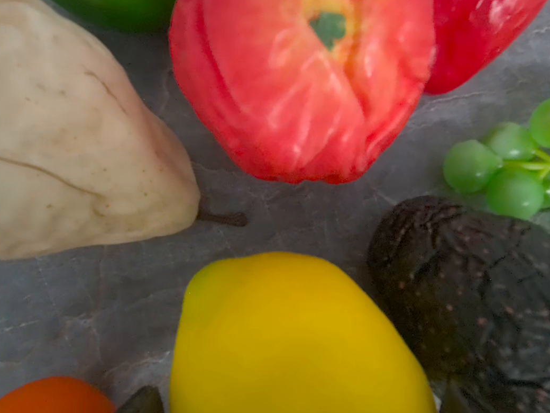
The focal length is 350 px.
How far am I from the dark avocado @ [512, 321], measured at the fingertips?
roughly 5.9 centimetres
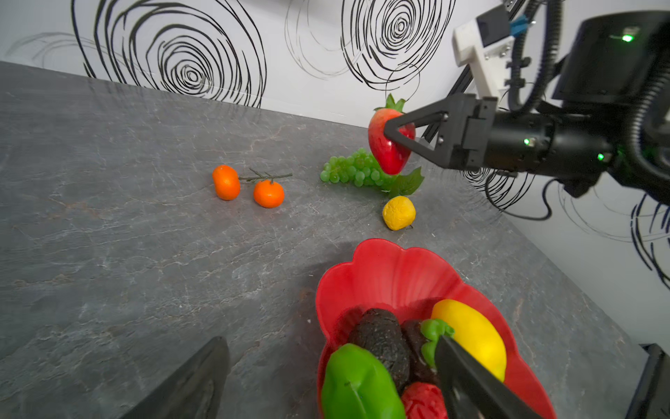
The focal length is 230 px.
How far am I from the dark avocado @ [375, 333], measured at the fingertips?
roughly 13.0 centimetres
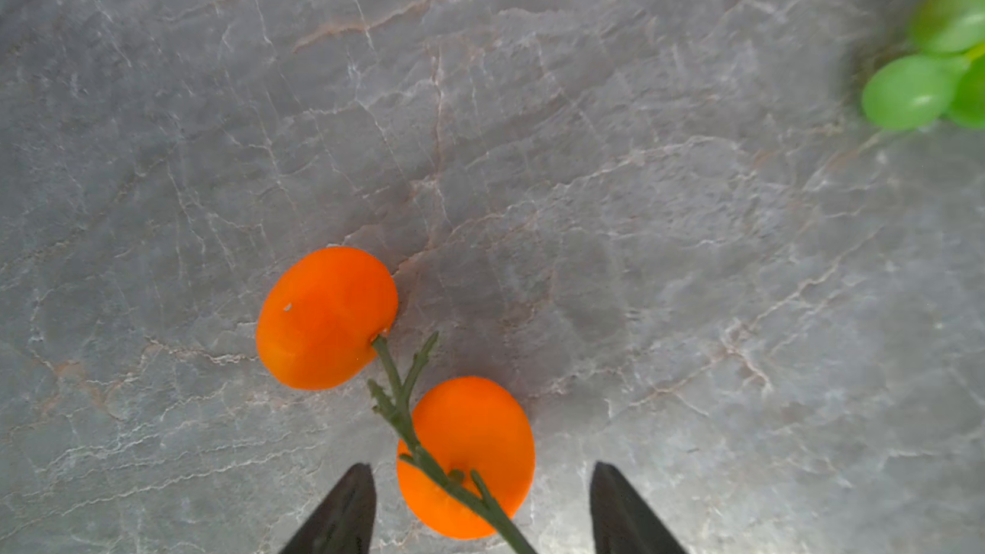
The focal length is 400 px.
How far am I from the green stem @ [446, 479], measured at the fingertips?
roughly 1.4 centimetres
